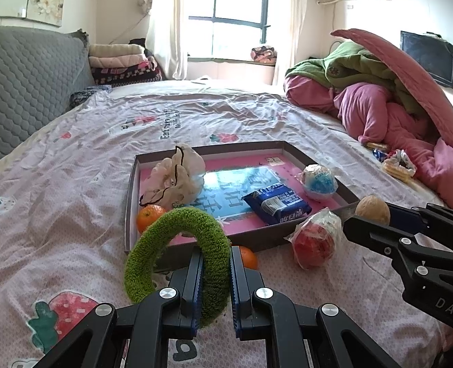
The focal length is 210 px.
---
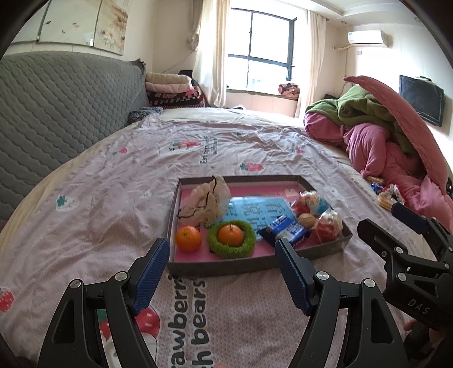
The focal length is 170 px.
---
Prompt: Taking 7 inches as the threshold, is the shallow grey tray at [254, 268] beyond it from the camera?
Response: yes

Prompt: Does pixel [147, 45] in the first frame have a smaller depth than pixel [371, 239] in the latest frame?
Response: no

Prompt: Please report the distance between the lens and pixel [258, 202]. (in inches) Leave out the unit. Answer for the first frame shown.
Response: 10.3

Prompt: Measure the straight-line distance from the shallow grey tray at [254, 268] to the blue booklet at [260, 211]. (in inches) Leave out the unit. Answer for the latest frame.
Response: 5.5

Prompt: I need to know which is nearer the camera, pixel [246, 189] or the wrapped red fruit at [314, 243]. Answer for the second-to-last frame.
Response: wrapped red fruit at [314, 243]

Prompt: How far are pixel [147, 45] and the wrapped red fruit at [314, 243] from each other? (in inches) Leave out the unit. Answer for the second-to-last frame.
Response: 109.1

